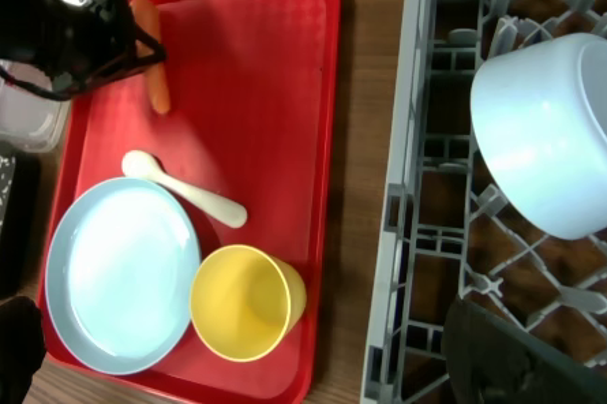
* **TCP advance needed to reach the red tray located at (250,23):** 0.39 metres
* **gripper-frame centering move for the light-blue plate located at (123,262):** left by 0.12 metres / down by 0.21 metres
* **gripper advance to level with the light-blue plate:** 0.29 metres
